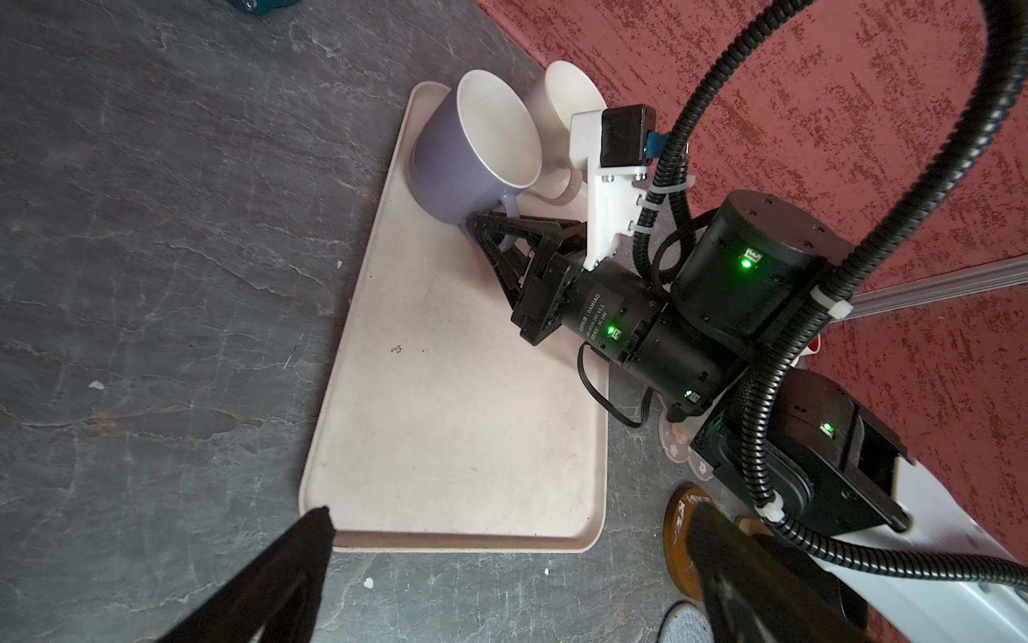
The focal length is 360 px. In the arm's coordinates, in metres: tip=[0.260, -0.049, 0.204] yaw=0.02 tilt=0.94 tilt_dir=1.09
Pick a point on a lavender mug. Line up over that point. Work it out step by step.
Lavender mug: pixel (450, 161)
Spot straight below the gripper: (349, 479)
Offset right in the picture ≈ 0.031 m
Offset up in the picture ≈ 0.213 m
Picture right, in the arm's axes = (cos(yaw), sin(yaw)) = (cos(0.02), sin(0.02)) = (1.000, 0.020)
Picture up, in the arm's axes = (-sin(yaw), cos(yaw)) = (-0.020, 1.000)
Move = offset right × picture right + offset up × picture up = 0.031 × (1.000, 0.020) + 0.213 × (-0.020, 1.000) = (0.027, 0.214) m
New position = tip + move = (0.260, -0.049) + (0.027, 0.214) = (0.287, 0.165) m
Length of the move = √(0.027² + 0.214²) = 0.216 m
Lined up to begin with (within 0.02 m)? 0.216 ≥ 0.02, so no
